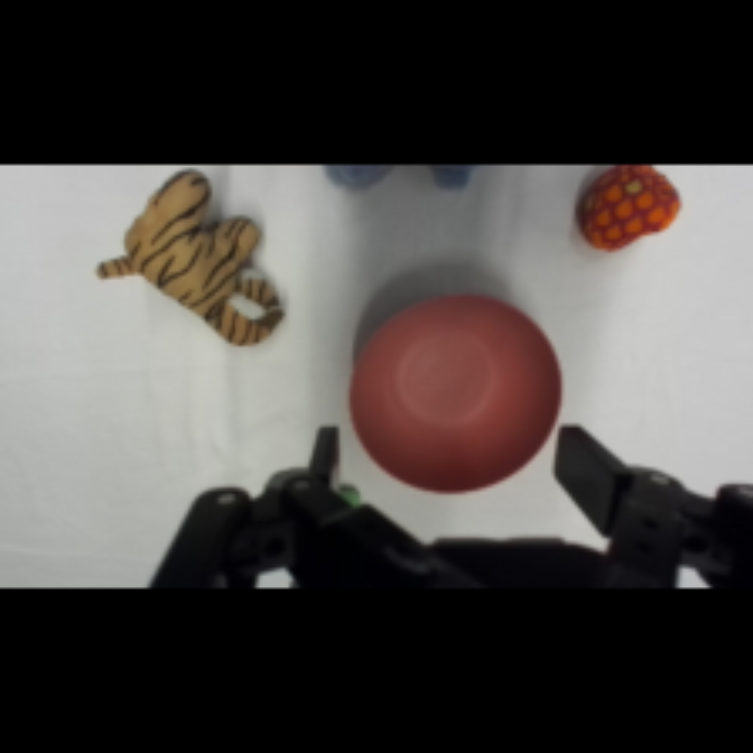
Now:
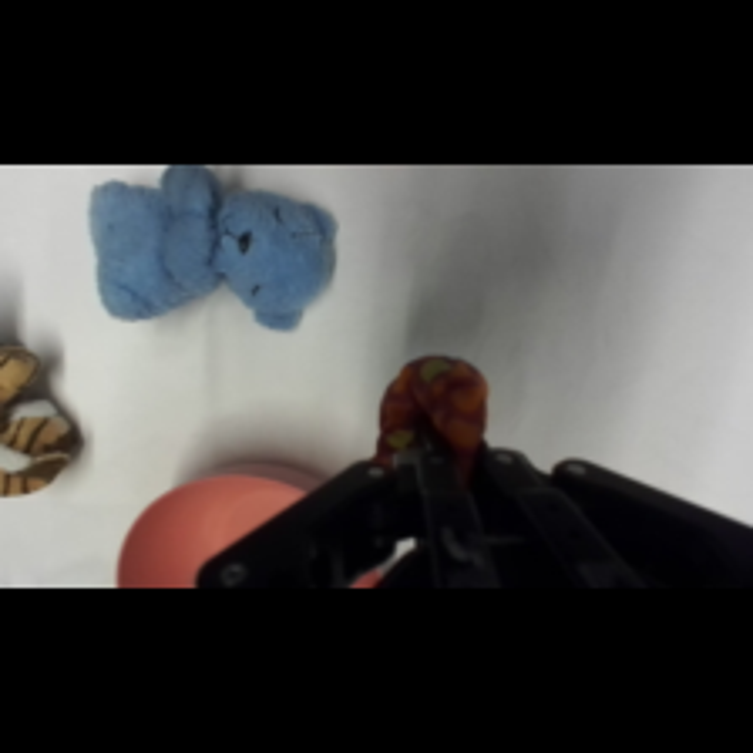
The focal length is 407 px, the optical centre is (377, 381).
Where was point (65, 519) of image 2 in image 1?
[264, 376]
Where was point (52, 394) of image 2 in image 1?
[255, 266]
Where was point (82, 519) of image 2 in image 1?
[279, 374]
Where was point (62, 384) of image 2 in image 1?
[262, 257]
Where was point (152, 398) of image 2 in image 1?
[341, 261]
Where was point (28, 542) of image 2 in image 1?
[232, 401]
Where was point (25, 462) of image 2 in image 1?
[261, 311]
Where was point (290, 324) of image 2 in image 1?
[461, 183]
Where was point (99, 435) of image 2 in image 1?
[293, 299]
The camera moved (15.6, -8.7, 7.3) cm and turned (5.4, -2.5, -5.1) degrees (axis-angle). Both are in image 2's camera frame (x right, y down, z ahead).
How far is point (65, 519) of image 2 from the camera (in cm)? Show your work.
Match in image 1: (264, 376)
Lens distortion: small
With the camera's turn undone = (264, 376) rotated by (-5.4, 2.5, 5.1) degrees = (282, 405)
Disparity in x = 282 - 65 = 217 px
Pixels from centre = 282 - 377 = -95 px
Depth = (focal length * move right - pixels from centre * move ahead) / disparity = (407 * 15.6 - (-95) * 7.3) / 217 = (6349.2 - (-693.5)) / 217 = 7042.7 / 217 = 32.5 cm
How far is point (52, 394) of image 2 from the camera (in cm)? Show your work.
Match in image 1: (255, 266)
Lens distortion: small
With the camera's turn undone = (255, 266) rotated by (-5.4, 2.5, 5.1) degrees = (285, 298)
Disparity in x = 285 - 52 = 233 px
Pixels from centre = 285 - 377 = -92 px
Depth = (focal length * move right - pixels from centre * move ahead) / disparity = (407 * 15.6 - (-92) * 7.3) / 233 = (6349.2 - (-671.6)) / 233 = 7020.8 / 233 = 30.1 cm
